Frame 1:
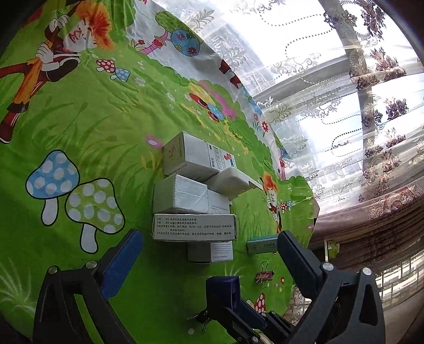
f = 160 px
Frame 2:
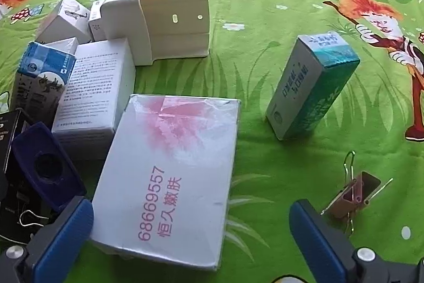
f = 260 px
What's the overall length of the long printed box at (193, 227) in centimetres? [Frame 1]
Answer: 7.3
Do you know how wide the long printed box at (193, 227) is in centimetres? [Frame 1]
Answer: 2.4
